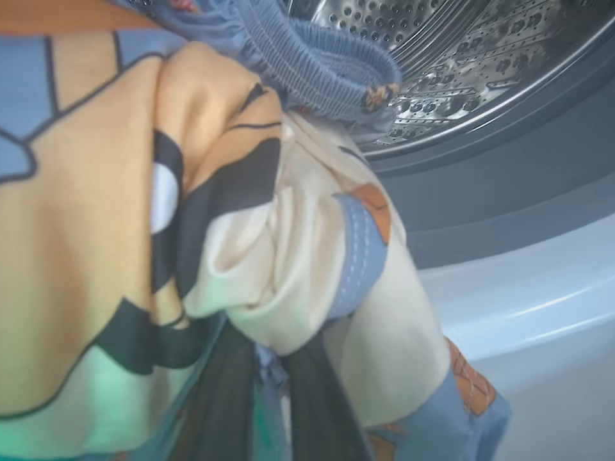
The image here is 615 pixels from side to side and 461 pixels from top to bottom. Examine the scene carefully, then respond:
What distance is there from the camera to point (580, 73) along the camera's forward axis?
0.129 metres

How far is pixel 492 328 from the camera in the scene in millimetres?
185

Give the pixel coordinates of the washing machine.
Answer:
(478,51)

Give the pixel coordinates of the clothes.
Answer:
[62,224]

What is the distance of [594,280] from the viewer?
16.9 cm

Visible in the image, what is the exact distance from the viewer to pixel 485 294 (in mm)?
177

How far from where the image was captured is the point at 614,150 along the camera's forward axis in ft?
0.380

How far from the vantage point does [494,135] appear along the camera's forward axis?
15.0cm
